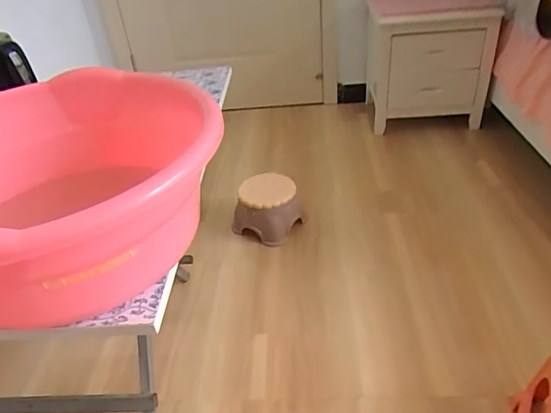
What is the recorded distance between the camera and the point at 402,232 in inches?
59.01

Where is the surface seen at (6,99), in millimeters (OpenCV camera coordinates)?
(-362, -144, 609)

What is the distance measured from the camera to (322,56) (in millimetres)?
2134

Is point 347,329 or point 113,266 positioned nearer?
point 113,266

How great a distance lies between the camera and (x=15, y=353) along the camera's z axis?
1.157 m

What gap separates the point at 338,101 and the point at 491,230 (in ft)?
3.218

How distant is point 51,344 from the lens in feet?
3.852

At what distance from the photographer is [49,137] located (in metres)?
0.612

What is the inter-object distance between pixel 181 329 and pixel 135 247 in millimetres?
918

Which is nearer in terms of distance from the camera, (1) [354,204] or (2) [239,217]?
(2) [239,217]

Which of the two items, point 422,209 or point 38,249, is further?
point 422,209

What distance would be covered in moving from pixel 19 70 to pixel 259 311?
0.837 m

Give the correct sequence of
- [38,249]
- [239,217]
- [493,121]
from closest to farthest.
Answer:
[38,249] → [239,217] → [493,121]

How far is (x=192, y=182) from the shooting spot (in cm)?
43.7

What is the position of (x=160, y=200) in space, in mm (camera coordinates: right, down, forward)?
(-102, -5, 402)

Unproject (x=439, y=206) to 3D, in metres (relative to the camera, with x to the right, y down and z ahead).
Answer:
(0.573, 0.001, 1.593)

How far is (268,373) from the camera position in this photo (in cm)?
115.9

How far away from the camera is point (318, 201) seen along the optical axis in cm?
161.4

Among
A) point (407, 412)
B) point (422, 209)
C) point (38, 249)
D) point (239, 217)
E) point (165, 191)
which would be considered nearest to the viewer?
point (38, 249)

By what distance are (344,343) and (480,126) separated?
1237mm

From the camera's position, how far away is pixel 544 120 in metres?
1.490

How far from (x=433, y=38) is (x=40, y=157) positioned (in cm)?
153.1

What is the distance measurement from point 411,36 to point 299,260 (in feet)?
3.093
